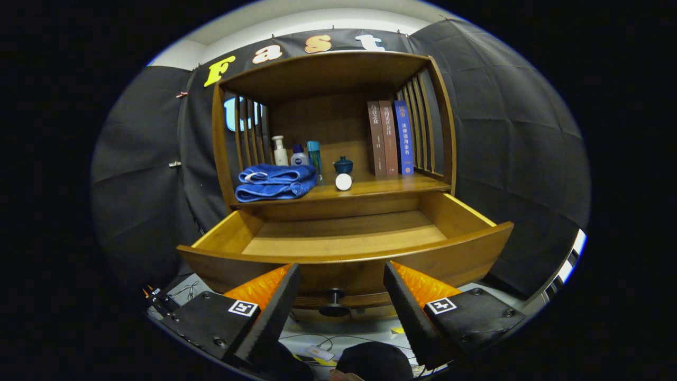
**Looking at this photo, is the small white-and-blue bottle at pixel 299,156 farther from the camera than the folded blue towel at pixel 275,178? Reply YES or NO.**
YES.

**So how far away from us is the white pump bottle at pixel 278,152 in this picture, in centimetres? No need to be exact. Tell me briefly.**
The estimated depth of the white pump bottle at pixel 278,152 from the camera is 53cm.

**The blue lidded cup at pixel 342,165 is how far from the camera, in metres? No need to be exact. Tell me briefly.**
The blue lidded cup at pixel 342,165 lies at roughly 0.55m from the camera.

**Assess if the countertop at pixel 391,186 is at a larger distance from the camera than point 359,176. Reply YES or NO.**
NO.

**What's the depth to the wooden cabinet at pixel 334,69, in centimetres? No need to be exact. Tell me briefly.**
The wooden cabinet at pixel 334,69 sits 33cm from the camera.

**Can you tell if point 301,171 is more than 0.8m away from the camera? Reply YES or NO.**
NO.

